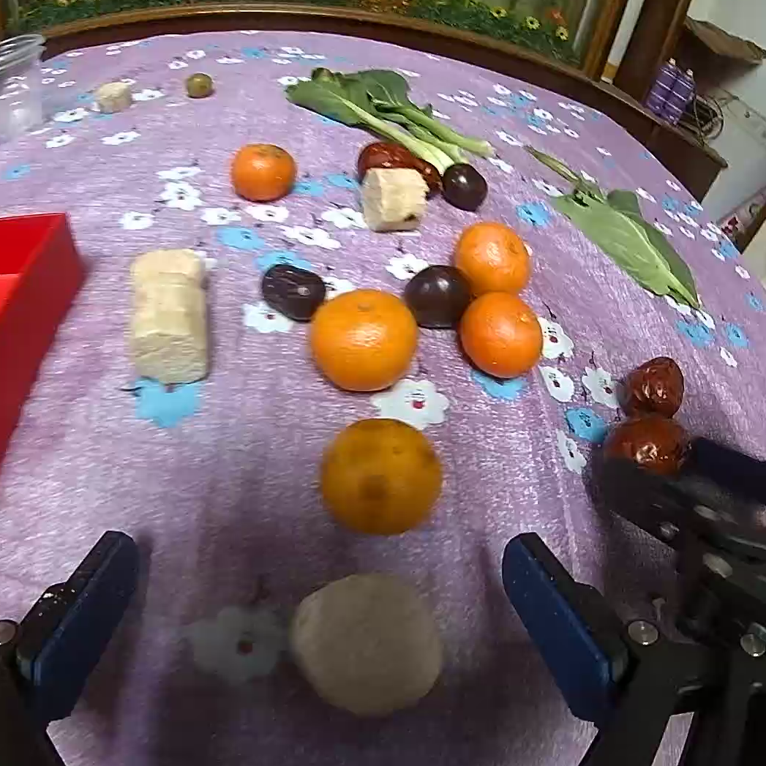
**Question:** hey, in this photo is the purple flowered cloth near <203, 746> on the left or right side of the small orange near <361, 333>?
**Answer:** Left

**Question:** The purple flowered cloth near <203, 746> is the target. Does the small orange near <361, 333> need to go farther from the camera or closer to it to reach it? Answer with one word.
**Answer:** Closer

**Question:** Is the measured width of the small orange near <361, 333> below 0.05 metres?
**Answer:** Yes

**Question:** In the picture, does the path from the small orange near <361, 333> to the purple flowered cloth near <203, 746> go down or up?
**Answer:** Down

